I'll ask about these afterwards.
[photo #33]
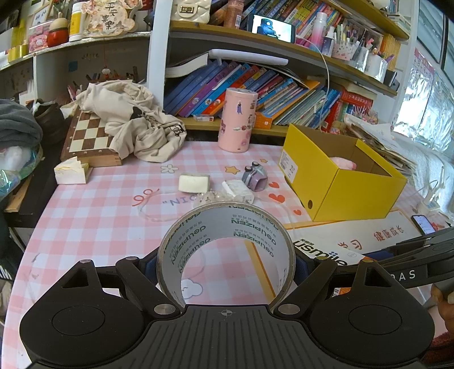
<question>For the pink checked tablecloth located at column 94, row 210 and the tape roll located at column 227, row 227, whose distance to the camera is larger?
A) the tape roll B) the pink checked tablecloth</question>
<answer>B)</answer>
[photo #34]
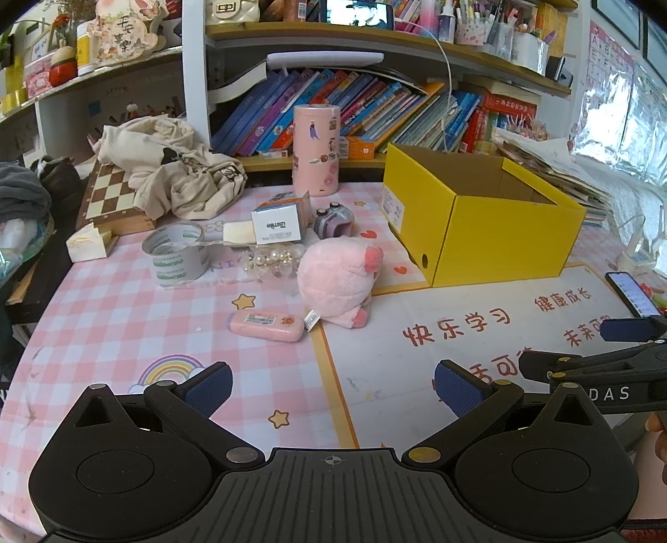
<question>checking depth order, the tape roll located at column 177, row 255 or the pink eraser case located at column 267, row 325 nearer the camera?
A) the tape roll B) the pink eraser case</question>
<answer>B)</answer>
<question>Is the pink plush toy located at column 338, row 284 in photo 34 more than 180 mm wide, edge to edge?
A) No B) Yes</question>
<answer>A)</answer>
